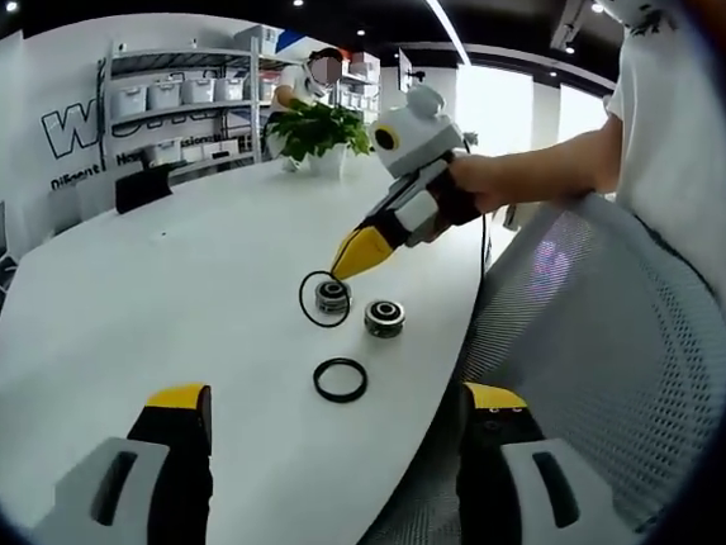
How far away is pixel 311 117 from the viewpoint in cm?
81.9

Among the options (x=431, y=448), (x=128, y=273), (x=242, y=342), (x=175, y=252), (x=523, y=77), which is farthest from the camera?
(x=523, y=77)

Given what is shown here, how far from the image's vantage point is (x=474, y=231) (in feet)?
1.764

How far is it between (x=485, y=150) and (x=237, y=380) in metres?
5.983

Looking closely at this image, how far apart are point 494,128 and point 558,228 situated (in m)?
5.788

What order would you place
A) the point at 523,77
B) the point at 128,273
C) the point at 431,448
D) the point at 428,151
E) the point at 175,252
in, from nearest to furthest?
the point at 431,448
the point at 428,151
the point at 128,273
the point at 175,252
the point at 523,77

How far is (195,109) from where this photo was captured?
164.9cm

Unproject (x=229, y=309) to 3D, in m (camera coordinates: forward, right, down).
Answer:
(0.283, -0.154, 0.045)

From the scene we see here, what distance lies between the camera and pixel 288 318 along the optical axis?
28.1 cm

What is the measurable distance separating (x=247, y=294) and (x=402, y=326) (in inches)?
7.48

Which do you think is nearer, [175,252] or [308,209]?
[175,252]

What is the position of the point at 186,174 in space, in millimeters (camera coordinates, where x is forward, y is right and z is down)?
(2160, -1780, -1001)

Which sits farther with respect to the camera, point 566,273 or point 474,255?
point 474,255

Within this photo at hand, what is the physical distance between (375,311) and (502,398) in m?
0.188

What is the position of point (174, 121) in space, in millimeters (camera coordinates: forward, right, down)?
(1865, -1873, -1527)

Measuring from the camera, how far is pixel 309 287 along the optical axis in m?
0.334

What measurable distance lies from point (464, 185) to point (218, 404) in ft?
0.958

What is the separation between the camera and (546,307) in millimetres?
234

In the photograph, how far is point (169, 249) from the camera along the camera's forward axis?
0.404 m

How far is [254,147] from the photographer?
2248mm

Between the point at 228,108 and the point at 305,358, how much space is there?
9.780 ft

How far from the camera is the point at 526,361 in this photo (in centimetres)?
22.3

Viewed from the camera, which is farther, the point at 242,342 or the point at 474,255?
the point at 474,255
